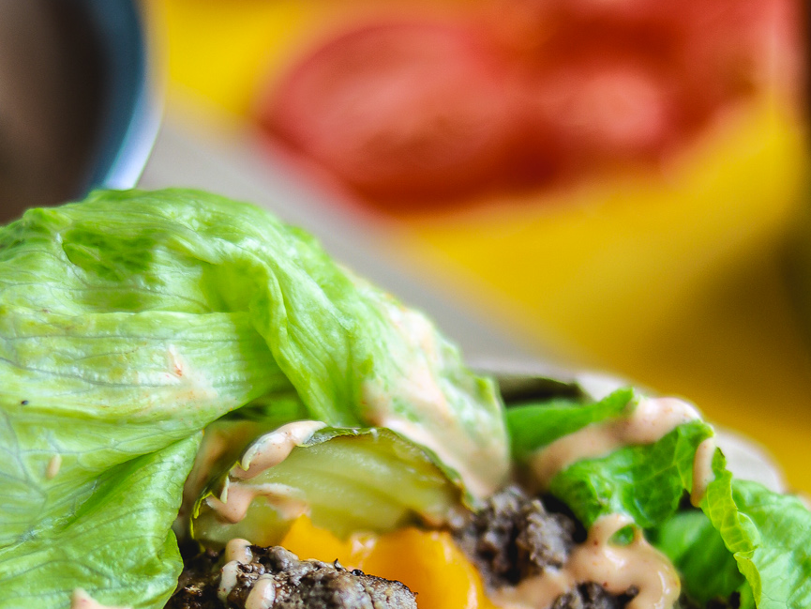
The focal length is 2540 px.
The maximum extent of the pickle slice at pixel (324, 489) is roughly 0.035 m.
Along the camera's viewing axis, the pickle slice at pixel (324, 489) is 0.363 m out.
